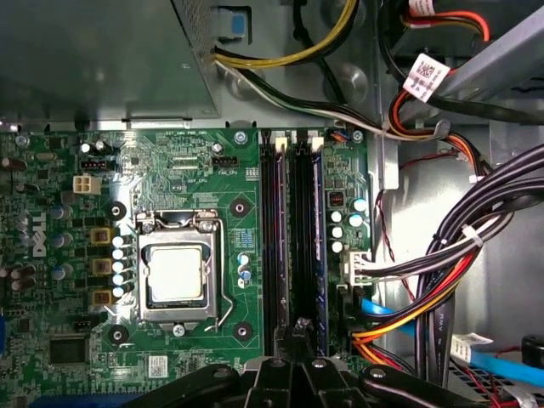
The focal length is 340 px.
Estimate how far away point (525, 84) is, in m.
0.22
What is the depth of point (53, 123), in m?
0.21
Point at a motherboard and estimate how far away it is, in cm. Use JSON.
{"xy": [161, 250], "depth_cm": 19.8}
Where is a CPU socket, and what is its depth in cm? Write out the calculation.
Pixel: (178, 275)
Edges: (179, 210), (181, 321)
Apparent size = sqrt((181 - 179)**2 + (321 - 210)**2) = 111 px
Physical size ~ 6.6 cm
Distance from the camera = focal length * physical size / apparent size = 340 * 6.6 / 111 = 20.2 cm
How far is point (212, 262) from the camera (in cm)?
20.0
